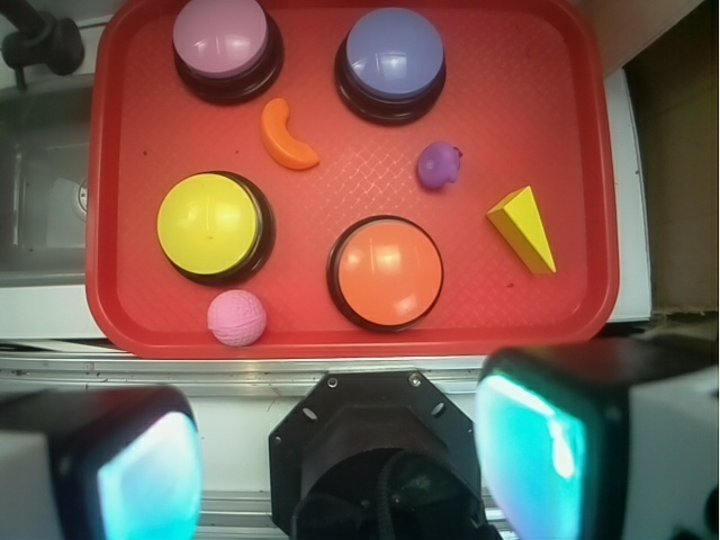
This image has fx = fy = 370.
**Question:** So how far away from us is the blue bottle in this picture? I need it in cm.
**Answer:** The camera can't see the blue bottle from here.

**Question:** Locate a crescent with one point.
**Answer:** x=287, y=135

